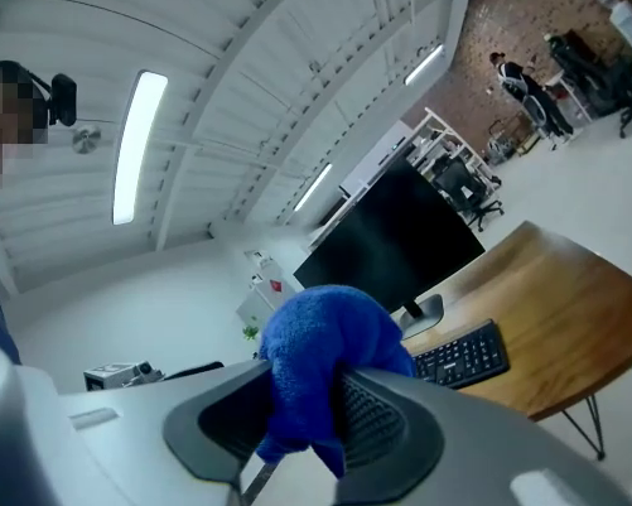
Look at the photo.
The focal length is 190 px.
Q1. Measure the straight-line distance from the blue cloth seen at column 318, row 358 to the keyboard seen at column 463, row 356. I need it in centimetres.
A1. About 42.4 centimetres

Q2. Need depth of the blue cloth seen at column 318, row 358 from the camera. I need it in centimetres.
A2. About 8.4 centimetres

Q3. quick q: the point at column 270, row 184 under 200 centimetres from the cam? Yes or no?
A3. No

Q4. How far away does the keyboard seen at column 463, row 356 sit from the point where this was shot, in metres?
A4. About 0.315 metres

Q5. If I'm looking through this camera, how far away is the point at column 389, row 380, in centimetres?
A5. About 6.7 centimetres

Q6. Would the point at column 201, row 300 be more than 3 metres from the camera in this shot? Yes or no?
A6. No

